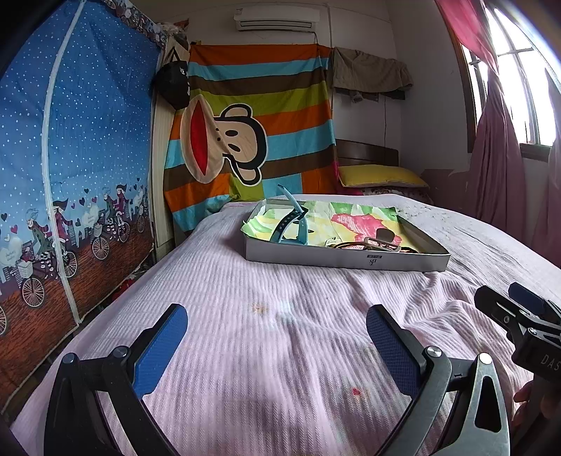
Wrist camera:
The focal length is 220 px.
### Can you tell how far the grey tray @ column 347, row 258 is from the camera?
Around 11.2 inches.

### What's the distance from my viewpoint to the surface at column 341, row 188?
I'd estimate 52.3 inches.

### What depth does the camera see the pink bedspread @ column 245, row 288 at?
Looks like 8.8 inches.

